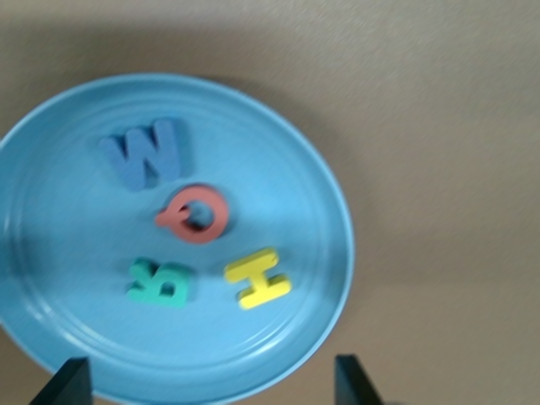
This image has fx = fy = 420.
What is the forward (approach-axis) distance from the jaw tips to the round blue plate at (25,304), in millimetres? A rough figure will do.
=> 72
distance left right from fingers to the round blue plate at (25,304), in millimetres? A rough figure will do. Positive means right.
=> -112
